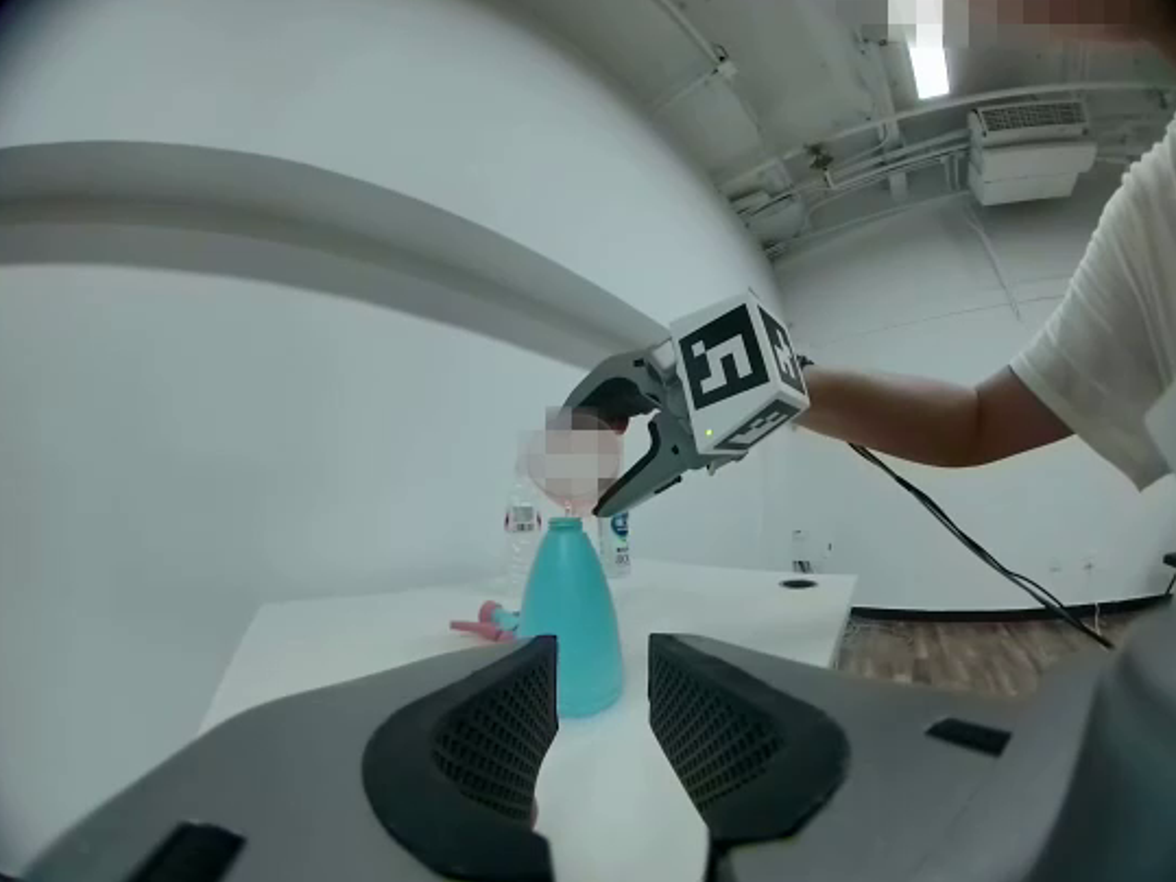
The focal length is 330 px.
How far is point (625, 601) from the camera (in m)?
0.488
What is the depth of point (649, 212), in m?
1.035
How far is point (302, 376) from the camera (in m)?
0.445
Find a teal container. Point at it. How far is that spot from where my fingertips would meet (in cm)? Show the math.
Where the fingertips would meet: at (623, 628), depth ~ 11.0 cm
Teal container: at (568, 603), depth ~ 21.3 cm
Ahead = object depth - fingertip depth = 21.3 - 11.0 = 10.3 cm
Right of the fingertips ~ -3.0 cm
Down from the fingertips ~ 3.2 cm
Total distance = sqrt(ahead**2 + right**2 + down**2) = sqrt(10.3**2 + (-3.0)**2 + 3.2**2) = 11.2 cm
